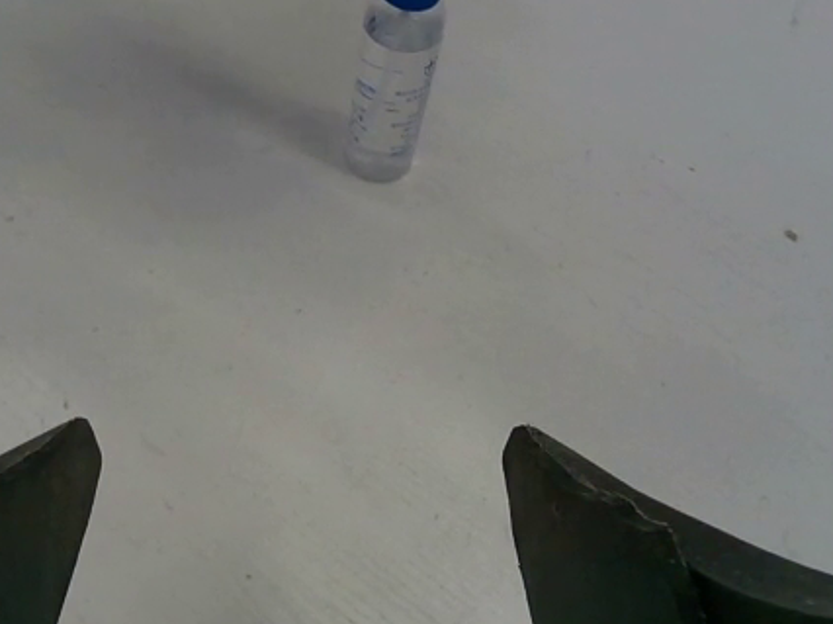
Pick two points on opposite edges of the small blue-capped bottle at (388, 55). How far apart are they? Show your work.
Actual size: about 2.9 cm
Opposite edges: (362, 49), (434, 66)
Apparent size = sqrt((434 - 362)^2 + (66 - 49)^2) = 74 px
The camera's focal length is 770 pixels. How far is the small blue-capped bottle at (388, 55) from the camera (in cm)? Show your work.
Distance from the camera = focal length * actual size / apparent size = 770 * 2.9 / 74 = 30.2 cm
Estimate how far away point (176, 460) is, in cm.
28.6
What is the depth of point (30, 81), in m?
0.370
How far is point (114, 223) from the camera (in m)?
0.334
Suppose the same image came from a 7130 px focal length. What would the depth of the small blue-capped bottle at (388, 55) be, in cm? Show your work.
Distance from the camera = focal length * actual size / apparent size = 7130 * 2.9 / 74 = 279.4 cm
